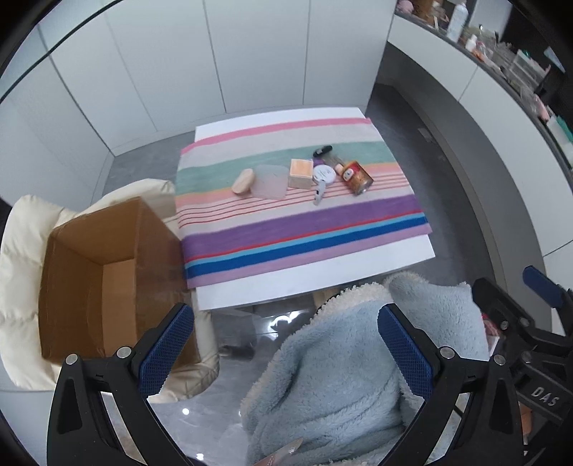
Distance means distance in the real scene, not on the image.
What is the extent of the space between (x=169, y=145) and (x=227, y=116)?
0.417m

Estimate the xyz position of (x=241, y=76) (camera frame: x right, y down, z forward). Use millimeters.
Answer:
(-233, -896, 925)

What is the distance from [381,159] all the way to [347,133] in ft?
0.422

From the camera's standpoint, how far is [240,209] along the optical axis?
1.595ft

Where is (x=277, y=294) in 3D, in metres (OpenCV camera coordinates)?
(-0.014, 0.101, 0.422)

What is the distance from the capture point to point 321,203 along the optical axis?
494mm

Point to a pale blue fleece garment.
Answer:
(344, 376)

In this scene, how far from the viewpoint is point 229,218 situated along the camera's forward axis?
47.8 cm

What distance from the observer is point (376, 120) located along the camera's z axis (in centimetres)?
127.2

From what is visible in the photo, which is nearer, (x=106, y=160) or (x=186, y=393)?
(x=186, y=393)

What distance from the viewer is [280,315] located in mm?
839

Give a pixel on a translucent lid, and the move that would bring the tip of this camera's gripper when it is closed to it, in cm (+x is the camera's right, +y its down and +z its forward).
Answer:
(270, 181), offset (-3.2, -17.3, 35.4)

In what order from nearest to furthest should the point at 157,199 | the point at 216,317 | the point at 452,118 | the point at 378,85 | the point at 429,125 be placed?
the point at 157,199 → the point at 216,317 → the point at 452,118 → the point at 429,125 → the point at 378,85

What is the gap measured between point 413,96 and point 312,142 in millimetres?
1585

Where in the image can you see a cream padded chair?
(22, 272)

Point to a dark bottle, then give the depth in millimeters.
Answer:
[324,151], 508 millimeters

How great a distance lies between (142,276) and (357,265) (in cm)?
39.8

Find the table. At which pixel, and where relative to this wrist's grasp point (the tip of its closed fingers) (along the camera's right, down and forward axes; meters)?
(322, 272), offset (0.076, 0.026, 0.308)

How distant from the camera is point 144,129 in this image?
42.25 inches

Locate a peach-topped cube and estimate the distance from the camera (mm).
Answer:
(301, 173), 468 mm

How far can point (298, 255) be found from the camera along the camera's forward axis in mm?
450

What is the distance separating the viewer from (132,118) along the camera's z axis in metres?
0.958

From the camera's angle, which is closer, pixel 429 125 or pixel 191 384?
pixel 191 384
